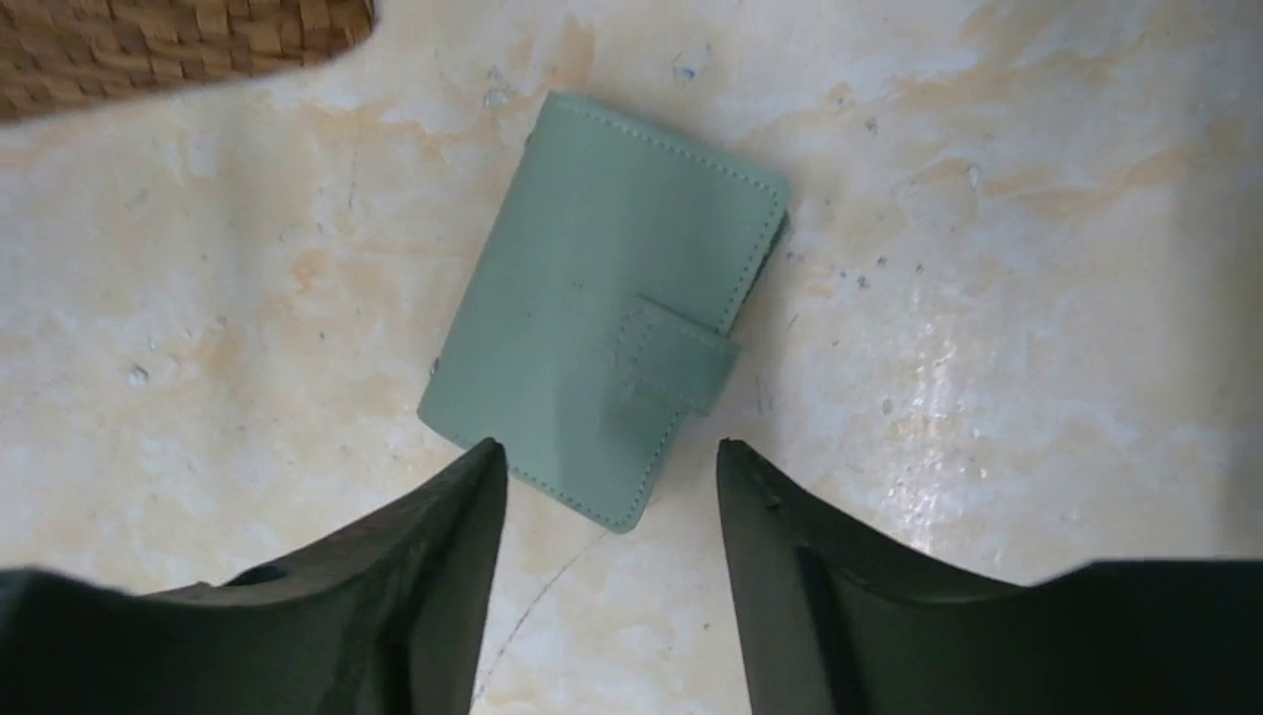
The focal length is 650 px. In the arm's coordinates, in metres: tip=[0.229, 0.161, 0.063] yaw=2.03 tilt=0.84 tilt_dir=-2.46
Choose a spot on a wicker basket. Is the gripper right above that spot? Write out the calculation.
Wicker basket: pixel (90, 51)
Spot straight below the gripper: (639, 432)
Error right in the image ≈ -0.157 m
Error up in the image ≈ 0.107 m
Image right, in the arm's axes = (cos(yaw), sin(yaw)) = (cos(2.03), sin(2.03)) = (-0.443, 0.896)
Image up, in the arm's axes = (-sin(yaw), cos(yaw)) = (-0.896, -0.443)
Move = error right × image right + error up × image up = -0.157 × (-0.443, 0.896) + 0.107 × (-0.896, -0.443) = (-0.026, -0.188) m
Target = tip + move = (0.229, 0.161) + (-0.026, -0.188) = (0.203, -0.027) m
Length of the move = √((-0.026)² + (-0.188)²) = 0.190 m
Lined up (within 0.02 m)? 0.190 ≥ 0.02, so no
